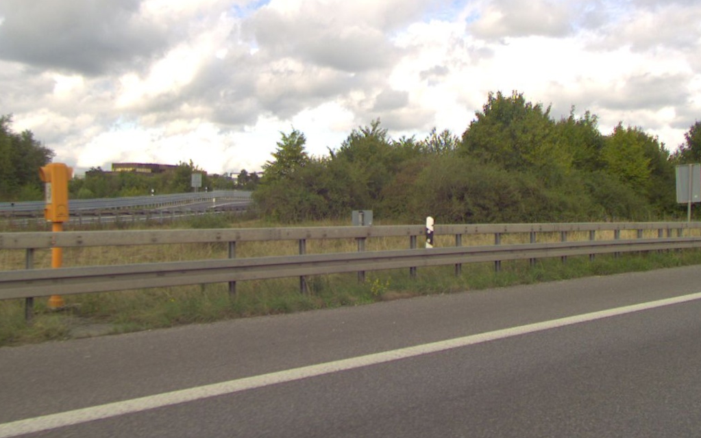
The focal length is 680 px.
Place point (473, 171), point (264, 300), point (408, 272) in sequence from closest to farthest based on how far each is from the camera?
point (264, 300)
point (408, 272)
point (473, 171)

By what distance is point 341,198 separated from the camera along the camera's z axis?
36463 millimetres

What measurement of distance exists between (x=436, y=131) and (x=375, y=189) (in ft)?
130

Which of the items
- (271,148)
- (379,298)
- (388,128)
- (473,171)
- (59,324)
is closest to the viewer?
(59,324)

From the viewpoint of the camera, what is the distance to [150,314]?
8.62 meters

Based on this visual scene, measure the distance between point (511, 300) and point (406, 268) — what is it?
2.70m

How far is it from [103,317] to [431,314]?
440 centimetres

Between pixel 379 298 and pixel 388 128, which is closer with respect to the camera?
pixel 379 298

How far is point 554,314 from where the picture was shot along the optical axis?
965 cm

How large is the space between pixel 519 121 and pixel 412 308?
84.7 ft

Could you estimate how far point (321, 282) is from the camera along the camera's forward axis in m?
10.7

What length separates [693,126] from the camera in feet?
159

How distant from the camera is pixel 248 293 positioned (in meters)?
10.1

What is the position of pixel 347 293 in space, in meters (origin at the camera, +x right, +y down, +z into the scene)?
(-0.07, 1.11, 10.63)

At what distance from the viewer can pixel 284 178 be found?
122 ft

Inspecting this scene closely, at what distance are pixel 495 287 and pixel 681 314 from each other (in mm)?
3477

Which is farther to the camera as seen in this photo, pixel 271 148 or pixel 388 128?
pixel 388 128

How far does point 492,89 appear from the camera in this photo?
35756mm

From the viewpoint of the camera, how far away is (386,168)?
47.3m

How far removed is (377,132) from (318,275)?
142ft

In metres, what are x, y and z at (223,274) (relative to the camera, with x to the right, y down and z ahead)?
(-1.75, 0.73, 9.30)

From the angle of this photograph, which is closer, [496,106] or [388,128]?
[496,106]

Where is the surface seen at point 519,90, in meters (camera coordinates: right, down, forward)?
(8.44, -6.22, 34.73)
